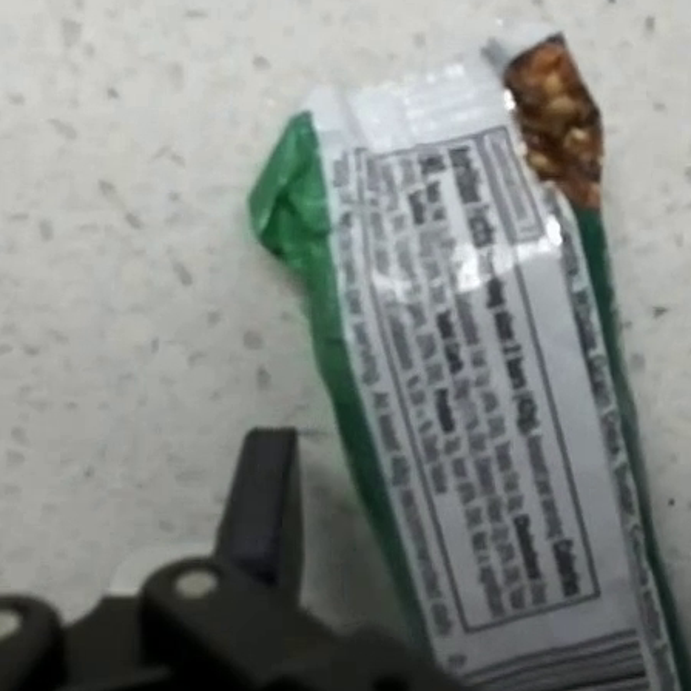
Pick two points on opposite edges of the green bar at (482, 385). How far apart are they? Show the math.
Actual size ≈ 3.8 cm
Endpoints: (334, 410), (621, 362)
Size in the image = √((621 - 334)² + (410 - 362)²) = 291 px
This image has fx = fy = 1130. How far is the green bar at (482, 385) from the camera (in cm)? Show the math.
Distance from the camera = focal length · actual size / size in the image = 1130 · 3.8 / 291 = 14.8 cm
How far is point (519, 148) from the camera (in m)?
0.15
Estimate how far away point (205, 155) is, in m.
0.17
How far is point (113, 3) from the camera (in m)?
0.16
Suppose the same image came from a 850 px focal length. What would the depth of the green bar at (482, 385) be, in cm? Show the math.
Distance from the camera = focal length · actual size / size in the image = 850 · 3.8 / 291 = 11.1 cm
